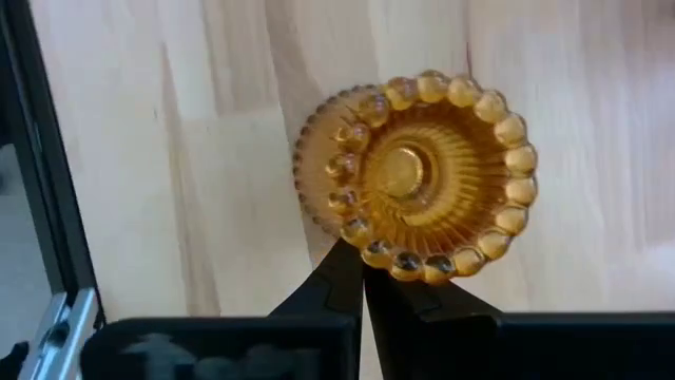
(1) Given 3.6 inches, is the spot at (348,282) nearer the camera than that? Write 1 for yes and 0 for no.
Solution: 1
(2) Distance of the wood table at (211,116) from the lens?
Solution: 5.7 inches
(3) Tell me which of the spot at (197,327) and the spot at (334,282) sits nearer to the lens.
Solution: the spot at (197,327)
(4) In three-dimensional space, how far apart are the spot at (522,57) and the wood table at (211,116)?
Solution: 5.3 inches
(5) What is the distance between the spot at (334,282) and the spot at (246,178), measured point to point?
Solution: 3.5 inches
